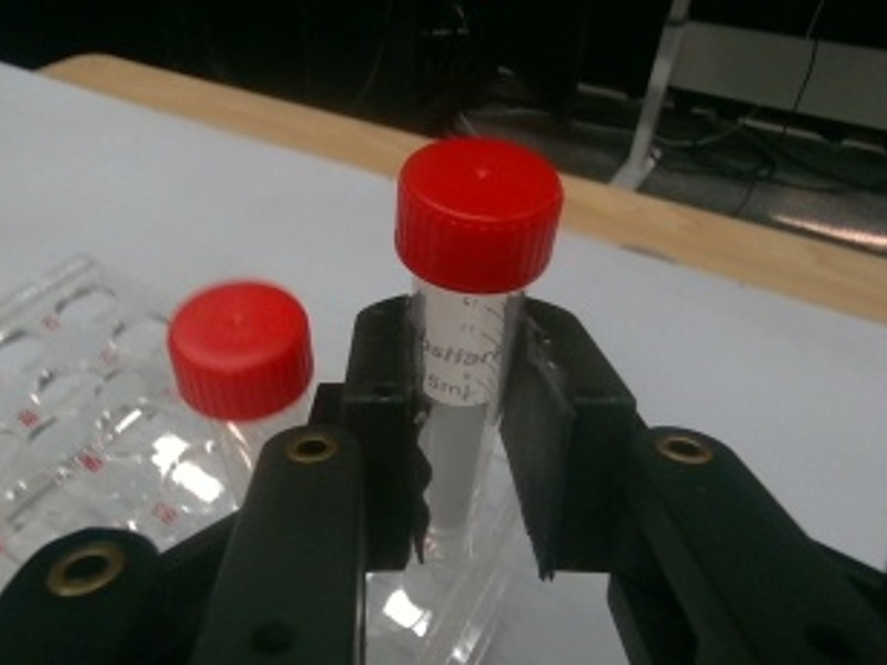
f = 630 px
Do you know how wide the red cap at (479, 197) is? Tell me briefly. roughly 16 millimeters
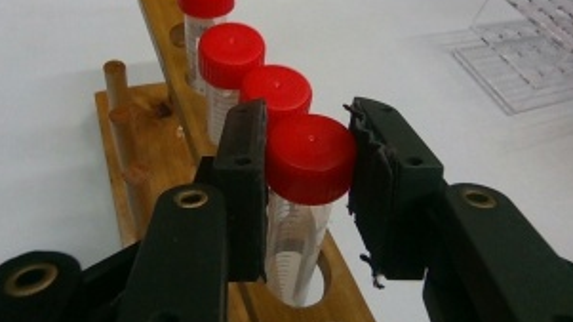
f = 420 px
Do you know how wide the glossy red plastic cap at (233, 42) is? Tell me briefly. roughly 20 millimeters
